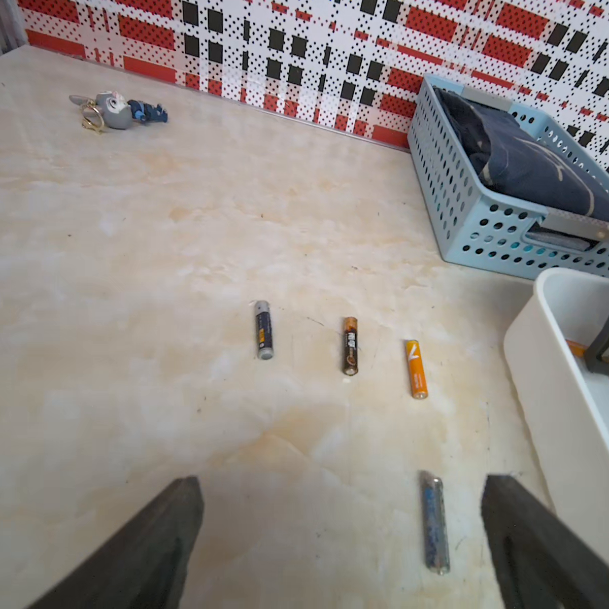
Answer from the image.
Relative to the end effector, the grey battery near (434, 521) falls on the right.
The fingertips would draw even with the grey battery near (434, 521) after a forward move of 2.2 in.
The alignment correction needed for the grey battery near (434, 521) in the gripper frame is 2.0 in right and 3.9 in down.
